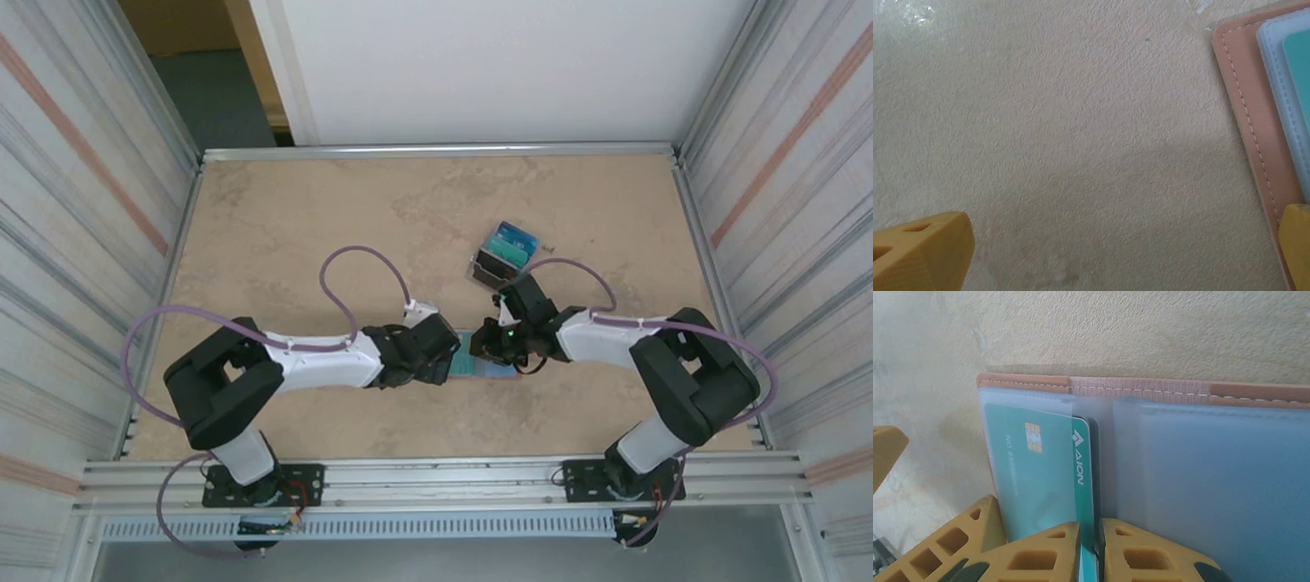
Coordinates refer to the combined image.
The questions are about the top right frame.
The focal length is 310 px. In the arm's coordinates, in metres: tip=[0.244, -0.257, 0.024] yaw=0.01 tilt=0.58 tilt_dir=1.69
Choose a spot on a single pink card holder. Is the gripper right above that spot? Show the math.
Single pink card holder: pixel (1250, 102)
Where the gripper would land: (1124, 214)
Gap right in the image: about 0.040 m
Gap up in the image: about 0.037 m
Image right, in the arm's axes = (cos(yaw), sin(yaw)) = (cos(0.01), sin(0.01)) = (1.000, 0.010)
Image up, in the arm's axes = (-sin(yaw), cos(yaw)) = (-0.010, 1.000)
Move = gap right * image right + gap up * image up = 0.040 * (1.000, 0.010) + 0.037 * (-0.010, 1.000) = (0.040, 0.037) m
Goal = tip + move = (0.244, -0.257) + (0.040, 0.037) = (0.284, -0.220) m
Distance to move = sqrt(0.040^2 + 0.037^2) = 0.054 m
Lined up (within 0.02 m)? 0.054 >= 0.02, so no
